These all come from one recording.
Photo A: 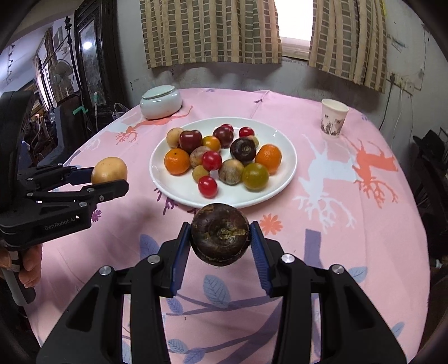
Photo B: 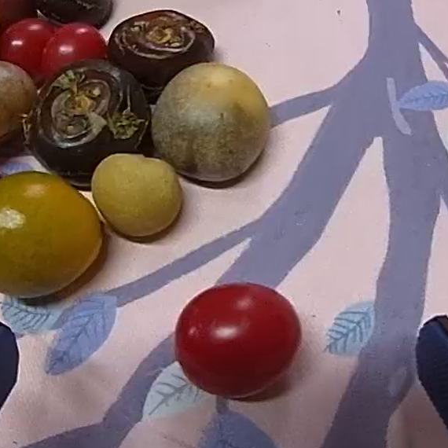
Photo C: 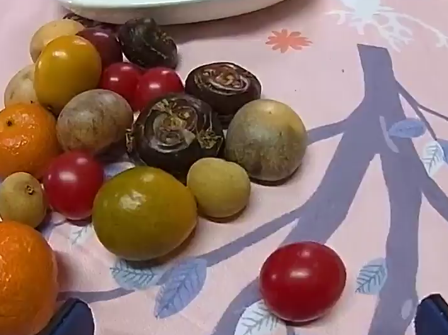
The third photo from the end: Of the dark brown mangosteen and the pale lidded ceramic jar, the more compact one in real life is the dark brown mangosteen.
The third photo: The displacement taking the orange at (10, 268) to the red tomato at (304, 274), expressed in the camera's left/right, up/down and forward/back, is 104 mm to the right, 2 mm down and 18 mm forward.
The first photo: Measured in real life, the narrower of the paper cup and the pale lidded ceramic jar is the paper cup.
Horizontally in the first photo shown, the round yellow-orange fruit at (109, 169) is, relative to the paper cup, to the left.
